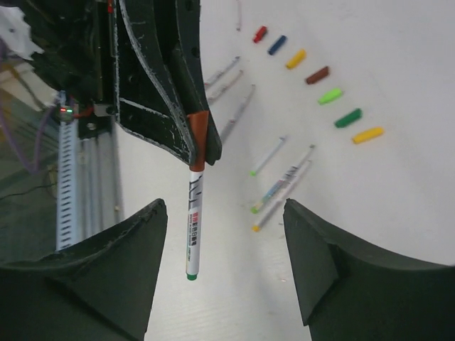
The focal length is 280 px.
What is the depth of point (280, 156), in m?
0.418
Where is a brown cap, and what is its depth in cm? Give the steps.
Position in the image: (197, 120)
Edges: (198, 112), (198, 171)
Size in the image = 171 - 112 = 59 px
True size ≈ 4.0 cm
Distance = focal length * true size / size in the image = 280 * 4.0 / 59 = 19.0 cm
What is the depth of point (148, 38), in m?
0.179
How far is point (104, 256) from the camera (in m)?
0.076
